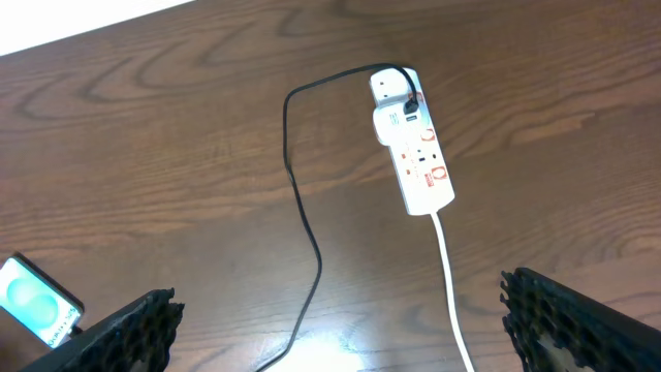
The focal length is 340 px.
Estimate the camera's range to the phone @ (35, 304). Somewhere near 491 mm.
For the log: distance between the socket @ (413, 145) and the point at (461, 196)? Around 100 mm.
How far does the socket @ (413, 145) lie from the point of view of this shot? 450 mm.
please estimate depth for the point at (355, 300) 461 mm from the camera.
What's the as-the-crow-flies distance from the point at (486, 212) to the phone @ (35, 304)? Somewhere around 666 mm.
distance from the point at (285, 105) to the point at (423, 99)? About 199 mm apart.
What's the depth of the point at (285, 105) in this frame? Maybe 500 mm.
